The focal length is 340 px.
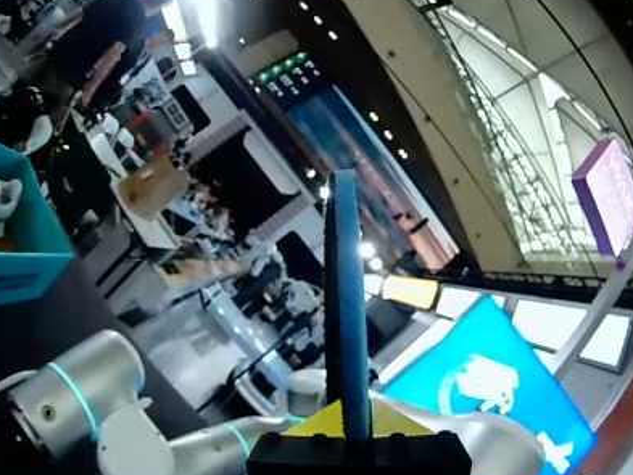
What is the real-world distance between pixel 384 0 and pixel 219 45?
11.289ft

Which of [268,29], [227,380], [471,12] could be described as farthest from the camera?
[268,29]

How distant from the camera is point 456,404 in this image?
3.889ft

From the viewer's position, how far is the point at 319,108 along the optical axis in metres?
6.529

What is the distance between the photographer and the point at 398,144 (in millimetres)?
6364

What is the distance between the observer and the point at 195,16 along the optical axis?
5688mm

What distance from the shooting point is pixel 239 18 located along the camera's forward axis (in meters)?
6.119

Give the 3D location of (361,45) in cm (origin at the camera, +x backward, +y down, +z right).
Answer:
(-562.8, -360.7, 72.2)

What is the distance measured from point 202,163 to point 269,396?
4388mm

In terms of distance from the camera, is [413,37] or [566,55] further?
[413,37]

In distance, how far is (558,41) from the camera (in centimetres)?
325.2

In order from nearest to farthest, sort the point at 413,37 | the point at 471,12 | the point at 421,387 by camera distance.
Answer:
the point at 421,387 → the point at 471,12 → the point at 413,37

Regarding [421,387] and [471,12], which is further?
[471,12]

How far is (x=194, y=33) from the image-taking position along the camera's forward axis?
596.4 cm

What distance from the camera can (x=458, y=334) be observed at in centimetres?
125.8

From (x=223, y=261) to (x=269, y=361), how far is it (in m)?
2.169

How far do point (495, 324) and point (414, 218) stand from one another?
5.427 meters

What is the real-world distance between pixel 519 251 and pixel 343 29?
18.024ft

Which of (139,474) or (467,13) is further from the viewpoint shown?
(467,13)

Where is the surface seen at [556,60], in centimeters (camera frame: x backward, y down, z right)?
(-352.0, -269.6, 329.8)

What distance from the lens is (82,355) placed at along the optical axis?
1.056 feet

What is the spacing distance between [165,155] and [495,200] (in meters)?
5.798

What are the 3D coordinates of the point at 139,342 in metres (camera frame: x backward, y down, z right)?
(-2.329, 0.772, -1.415)
